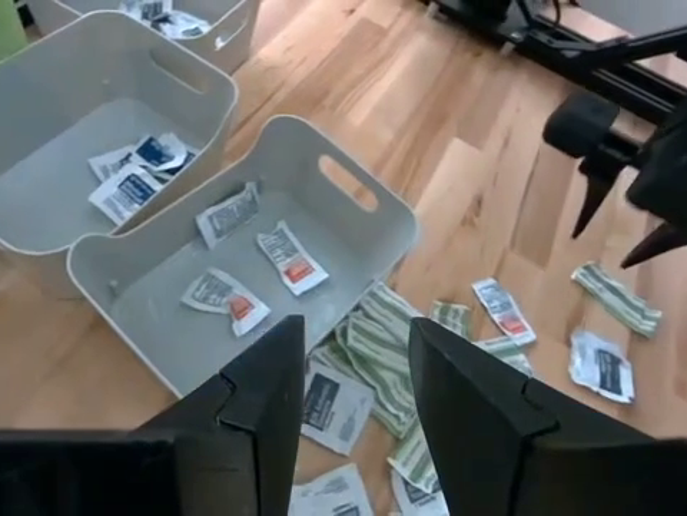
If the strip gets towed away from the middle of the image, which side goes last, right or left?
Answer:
left
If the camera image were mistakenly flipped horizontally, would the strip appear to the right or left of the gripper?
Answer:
left
